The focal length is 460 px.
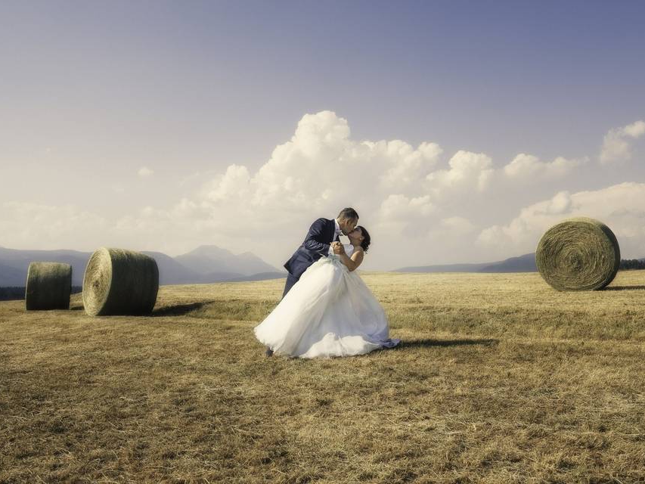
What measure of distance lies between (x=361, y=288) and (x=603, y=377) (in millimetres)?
3888

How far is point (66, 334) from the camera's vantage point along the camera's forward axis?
11.3 metres

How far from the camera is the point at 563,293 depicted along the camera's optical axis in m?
15.1

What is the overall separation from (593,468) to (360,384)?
2.83m

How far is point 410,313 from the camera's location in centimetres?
1172

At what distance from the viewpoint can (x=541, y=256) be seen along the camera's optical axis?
16.4m

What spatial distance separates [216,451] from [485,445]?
87.1 inches

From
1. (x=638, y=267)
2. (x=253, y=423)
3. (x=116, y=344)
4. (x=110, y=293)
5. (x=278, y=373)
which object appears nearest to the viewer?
(x=253, y=423)

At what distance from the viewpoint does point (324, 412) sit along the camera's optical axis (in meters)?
4.68

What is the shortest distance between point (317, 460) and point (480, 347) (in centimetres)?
536

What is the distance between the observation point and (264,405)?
499 cm

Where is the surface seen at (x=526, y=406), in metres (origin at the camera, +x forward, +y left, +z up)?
(4.75, -2.12, -1.71)

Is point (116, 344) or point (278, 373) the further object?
point (116, 344)

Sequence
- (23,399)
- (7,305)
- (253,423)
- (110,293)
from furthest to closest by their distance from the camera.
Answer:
(7,305) > (110,293) > (23,399) > (253,423)

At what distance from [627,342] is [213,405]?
794cm

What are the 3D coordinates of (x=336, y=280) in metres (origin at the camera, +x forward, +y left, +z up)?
(7.76, -0.24, -0.66)

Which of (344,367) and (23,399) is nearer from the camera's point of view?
(23,399)

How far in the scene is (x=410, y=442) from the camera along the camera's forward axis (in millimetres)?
3855

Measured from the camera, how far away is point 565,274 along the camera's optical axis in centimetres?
1609

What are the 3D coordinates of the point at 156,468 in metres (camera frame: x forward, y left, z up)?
(3.48, 1.26, -1.72)

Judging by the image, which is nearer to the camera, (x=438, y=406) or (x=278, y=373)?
(x=438, y=406)

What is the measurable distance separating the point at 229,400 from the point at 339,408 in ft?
4.27

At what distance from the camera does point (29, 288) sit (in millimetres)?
19094
